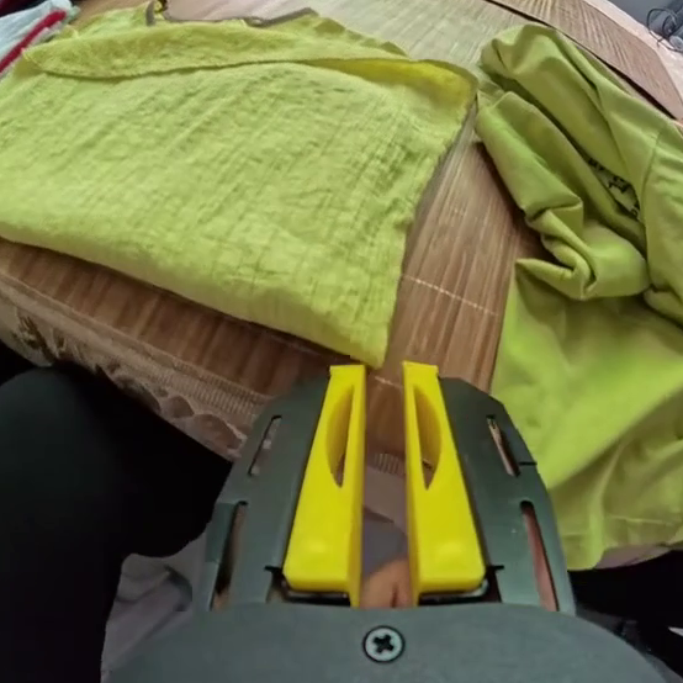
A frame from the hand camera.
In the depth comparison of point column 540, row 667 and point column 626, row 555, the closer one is point column 540, row 667.
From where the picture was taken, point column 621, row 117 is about 8.1 inches away.
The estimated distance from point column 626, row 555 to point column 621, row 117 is 15.3 inches.
